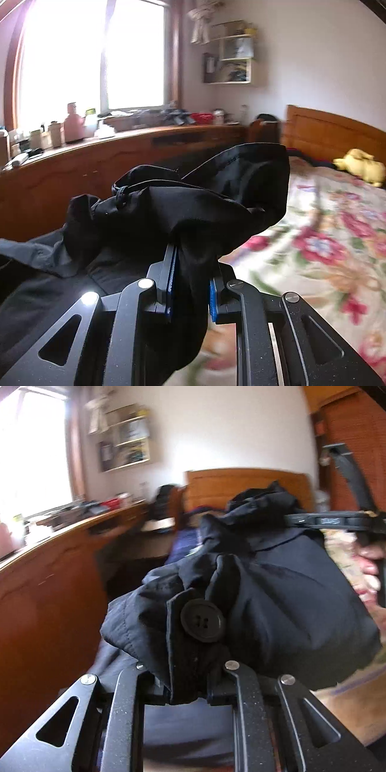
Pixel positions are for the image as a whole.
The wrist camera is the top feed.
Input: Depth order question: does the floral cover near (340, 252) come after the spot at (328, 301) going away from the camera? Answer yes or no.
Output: yes
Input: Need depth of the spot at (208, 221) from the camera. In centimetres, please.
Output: 9.6 cm
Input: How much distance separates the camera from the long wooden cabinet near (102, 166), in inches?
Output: 32.6 in
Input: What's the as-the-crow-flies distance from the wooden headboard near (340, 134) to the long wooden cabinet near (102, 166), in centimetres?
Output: 171.0 cm
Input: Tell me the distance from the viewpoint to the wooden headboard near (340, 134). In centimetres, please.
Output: 107.9 cm
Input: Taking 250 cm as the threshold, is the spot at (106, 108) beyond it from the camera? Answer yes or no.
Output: no
